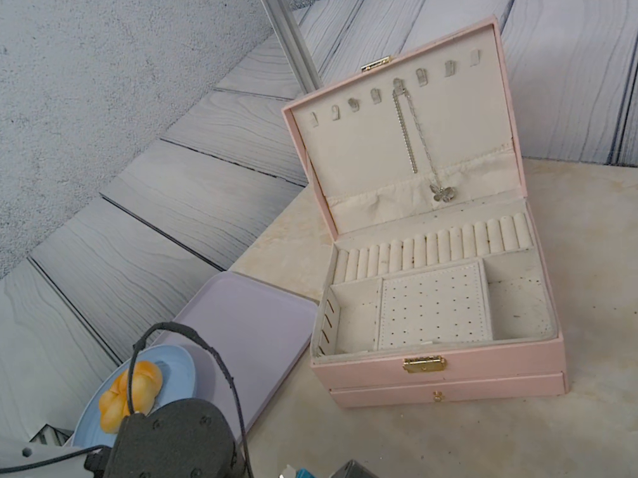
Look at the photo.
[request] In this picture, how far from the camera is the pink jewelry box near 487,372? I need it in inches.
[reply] around 14.7 inches
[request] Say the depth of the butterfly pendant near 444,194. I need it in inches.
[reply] around 19.1 inches
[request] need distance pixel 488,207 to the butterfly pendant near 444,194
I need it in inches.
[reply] around 1.9 inches
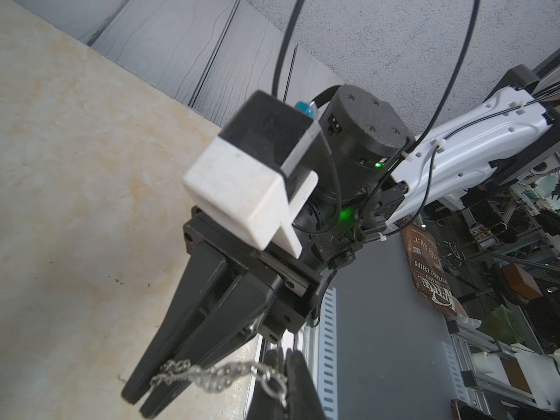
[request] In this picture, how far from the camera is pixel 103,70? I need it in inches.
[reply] around 18.2 inches
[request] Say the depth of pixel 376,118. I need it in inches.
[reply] around 6.1 inches
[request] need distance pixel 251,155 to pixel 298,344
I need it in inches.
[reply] around 14.6 inches
